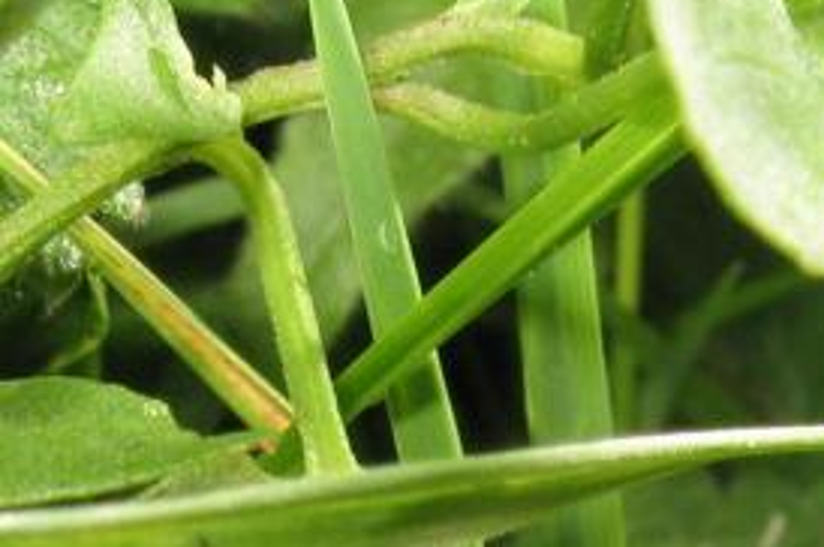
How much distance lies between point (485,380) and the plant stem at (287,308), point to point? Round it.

about 4 cm

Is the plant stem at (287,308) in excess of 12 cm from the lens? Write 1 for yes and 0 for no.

0

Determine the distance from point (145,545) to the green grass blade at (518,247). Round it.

about 2 cm

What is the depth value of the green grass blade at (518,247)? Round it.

about 8 cm

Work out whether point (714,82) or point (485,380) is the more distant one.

point (485,380)

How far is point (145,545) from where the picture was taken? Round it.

about 7 cm

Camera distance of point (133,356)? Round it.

about 11 cm

